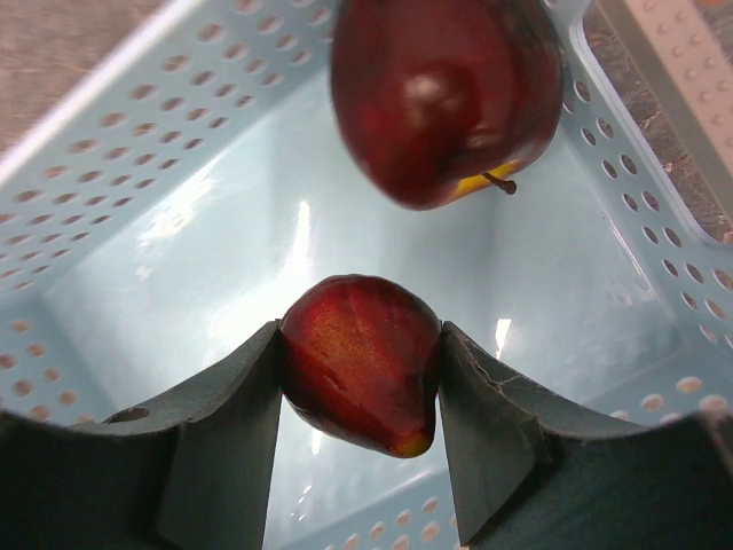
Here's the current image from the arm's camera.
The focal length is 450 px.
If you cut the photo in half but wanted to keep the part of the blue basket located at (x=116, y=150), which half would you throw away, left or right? right
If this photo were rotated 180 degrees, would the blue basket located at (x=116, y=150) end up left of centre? no
